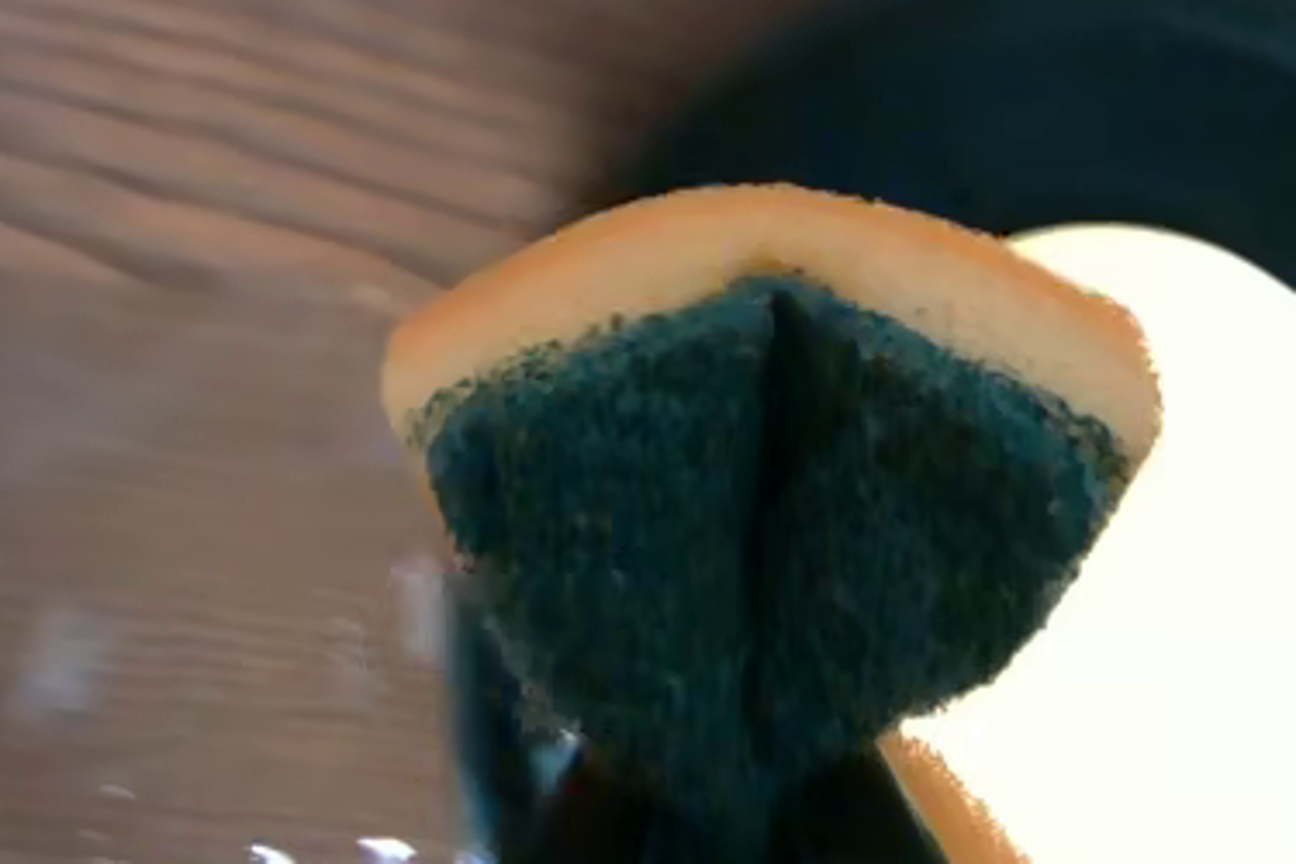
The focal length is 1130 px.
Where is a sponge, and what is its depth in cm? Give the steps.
Pixel: (779, 478)
Edge pixels: (607, 219), (966, 689)
Size in pixels = √((966 − 607)² + (689 − 219)²) = 591 px
Real size ≈ 3.7 cm
Depth = focal length × real size ÷ size in pixels = 1130 × 3.7 ÷ 591 = 7.1 cm
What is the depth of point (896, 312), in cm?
6.6
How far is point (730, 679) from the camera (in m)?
0.068
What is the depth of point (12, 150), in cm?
26.0
